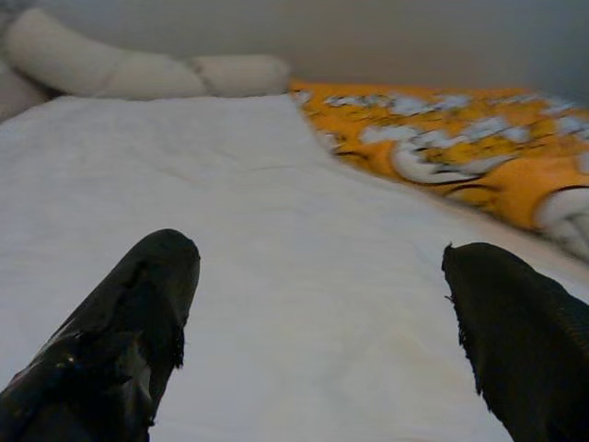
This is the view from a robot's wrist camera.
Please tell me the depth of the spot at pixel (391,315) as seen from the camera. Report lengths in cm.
36.9 cm.
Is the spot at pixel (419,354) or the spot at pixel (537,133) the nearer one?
The spot at pixel (419,354).
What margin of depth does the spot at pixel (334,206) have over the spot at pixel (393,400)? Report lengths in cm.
26.6 cm.
